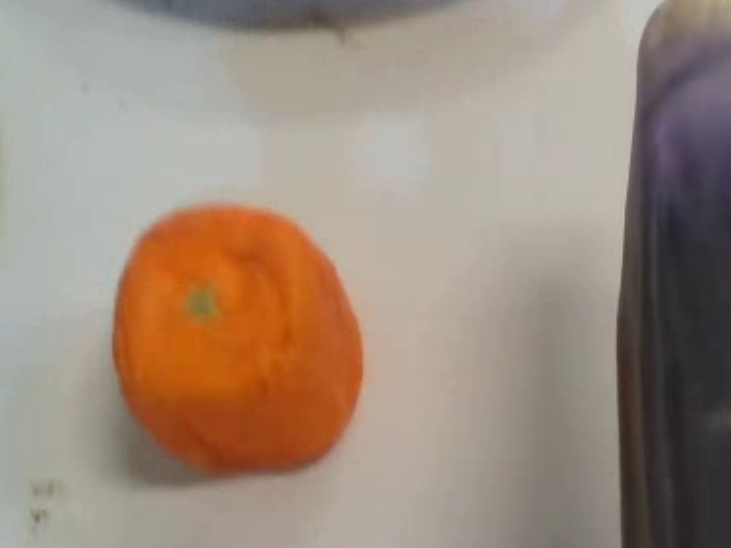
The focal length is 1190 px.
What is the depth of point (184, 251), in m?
0.286
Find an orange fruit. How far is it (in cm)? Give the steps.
Pixel: (239, 340)
Edges: (238, 205), (238, 474)
Size in pixels = 474 - 205 = 269 px
True size: about 6.9 cm
Depth = focal length * true size / size in pixels = 1190 * 6.9 / 269 = 30.5 cm
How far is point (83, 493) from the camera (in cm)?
31.5
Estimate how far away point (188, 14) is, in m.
0.367
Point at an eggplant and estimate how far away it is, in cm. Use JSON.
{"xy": [724, 411], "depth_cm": 17.5}
